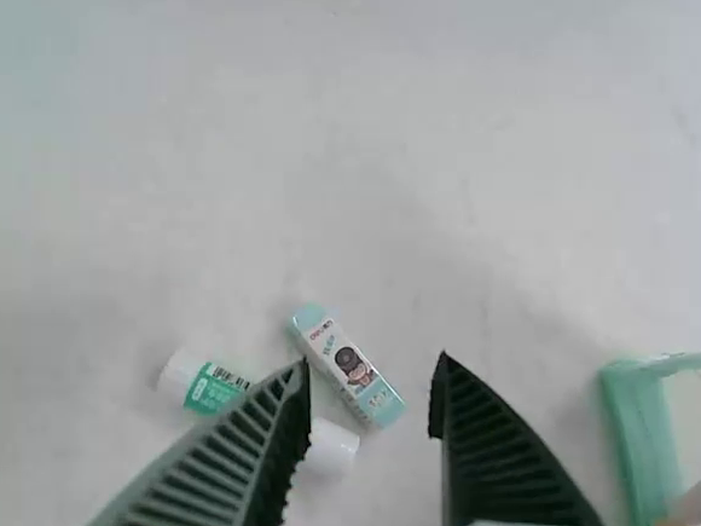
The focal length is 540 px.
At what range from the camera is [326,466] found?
219 millimetres

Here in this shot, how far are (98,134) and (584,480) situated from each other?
0.915ft

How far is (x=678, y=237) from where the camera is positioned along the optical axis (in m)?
0.307

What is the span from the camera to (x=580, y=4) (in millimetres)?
359

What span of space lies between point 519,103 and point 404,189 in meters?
0.095

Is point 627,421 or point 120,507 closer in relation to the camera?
point 120,507

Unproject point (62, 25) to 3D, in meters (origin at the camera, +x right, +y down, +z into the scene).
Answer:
(-0.149, -0.122, 0.281)

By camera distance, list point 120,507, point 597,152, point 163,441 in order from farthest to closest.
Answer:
point 597,152 → point 163,441 → point 120,507

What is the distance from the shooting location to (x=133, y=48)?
28.5 cm

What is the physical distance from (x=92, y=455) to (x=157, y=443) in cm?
2.5

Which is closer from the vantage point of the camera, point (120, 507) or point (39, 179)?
point (120, 507)

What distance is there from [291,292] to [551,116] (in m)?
0.187

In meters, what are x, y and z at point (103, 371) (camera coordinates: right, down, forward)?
(-0.103, 0.045, 0.226)

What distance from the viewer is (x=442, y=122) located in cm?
30.5

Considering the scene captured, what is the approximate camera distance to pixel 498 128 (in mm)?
311

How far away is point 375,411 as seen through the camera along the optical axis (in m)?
0.229

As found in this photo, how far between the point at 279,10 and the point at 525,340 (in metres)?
0.224

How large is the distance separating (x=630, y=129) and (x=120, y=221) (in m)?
0.289

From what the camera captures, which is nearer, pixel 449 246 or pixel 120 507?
pixel 120 507

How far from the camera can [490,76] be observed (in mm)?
323

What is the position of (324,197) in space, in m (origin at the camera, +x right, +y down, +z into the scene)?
(-0.013, -0.033, 0.275)

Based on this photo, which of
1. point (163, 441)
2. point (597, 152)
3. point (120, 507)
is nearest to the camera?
point (120, 507)

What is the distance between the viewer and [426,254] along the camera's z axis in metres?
0.274
